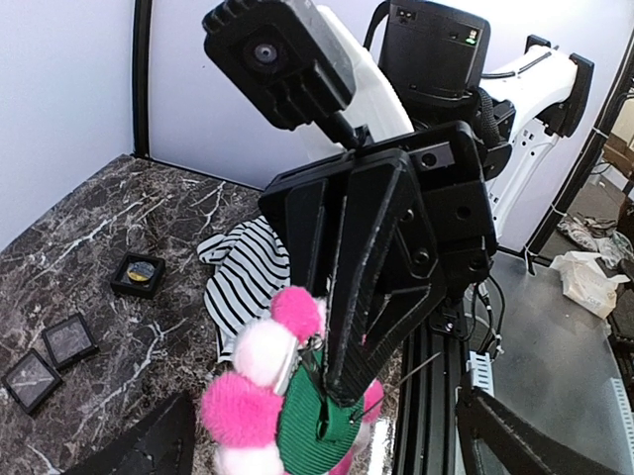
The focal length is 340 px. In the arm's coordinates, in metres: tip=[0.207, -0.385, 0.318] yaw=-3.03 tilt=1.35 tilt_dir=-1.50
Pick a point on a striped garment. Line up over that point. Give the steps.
Striped garment: at (250, 257)
Where the gripper would land: (321, 415)
Offset right in the picture ≈ -0.059 m
Offset up in the picture ≈ 0.343 m
Picture right, in the arm's axes = (cos(yaw), sin(yaw)) = (cos(-3.03), sin(-3.03)) = (-0.994, -0.111)
Picture up, in the arm's axes = (-sin(yaw), cos(yaw)) = (0.111, -0.994)
Move = offset right × picture right + offset up × picture up = -0.059 × (-0.994, -0.111) + 0.343 × (0.111, -0.994) = (0.097, -0.334) m
New position = tip + move = (0.207, -0.385) + (0.097, -0.334) = (0.304, -0.719) m
Distance to move = √(0.097² + (-0.334)²) = 0.348 m
Lined up already (within 0.02 m)? 0.348 ≥ 0.02, so no
